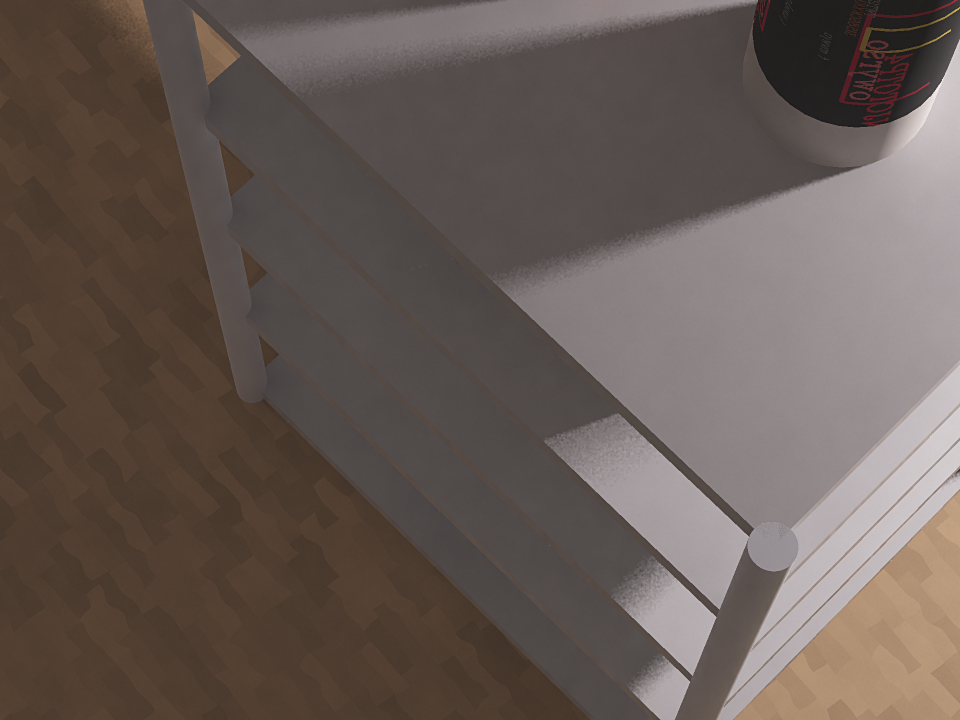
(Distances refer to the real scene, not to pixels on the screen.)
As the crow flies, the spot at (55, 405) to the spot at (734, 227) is 65.9 centimetres.
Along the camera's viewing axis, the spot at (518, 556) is 144.8 centimetres out.
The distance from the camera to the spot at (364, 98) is 108.8 centimetres.
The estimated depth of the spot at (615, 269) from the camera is 106.7 centimetres.
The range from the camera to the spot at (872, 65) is 99.0 centimetres.
